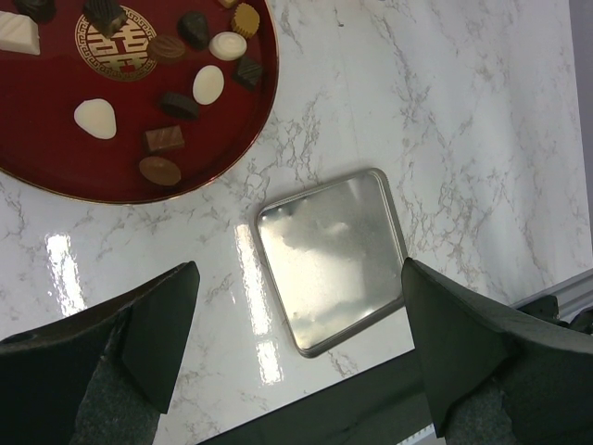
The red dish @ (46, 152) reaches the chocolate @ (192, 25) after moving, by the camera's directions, 114 mm right, 130 mm up and 38 mm forward.
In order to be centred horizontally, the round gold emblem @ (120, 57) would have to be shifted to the right.
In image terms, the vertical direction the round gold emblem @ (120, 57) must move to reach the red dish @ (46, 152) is down.
